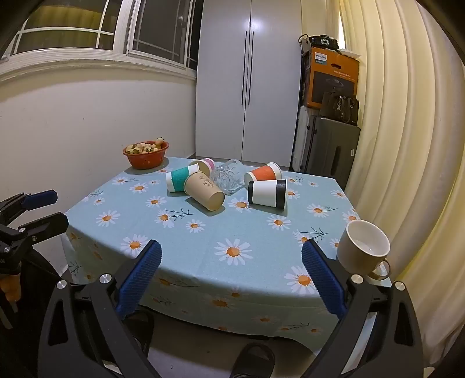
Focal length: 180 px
Prompt: The brown paper cup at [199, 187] doesn't move. Which direction in the frame, up or down, does the beige mug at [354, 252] have to travel to reach it?
Response: Up.

Prompt: Which direction, right or left, gets the beige mug over to the brown paper cup?
Response: Left.

Prompt: If the fingers spread to 3 cm, is the brown paper cup narrow enough for them?
Response: No.

Prompt: What is the depth of the brown paper cup relative to the beige mug, as seen from the camera: closer or farther?
Response: Farther.

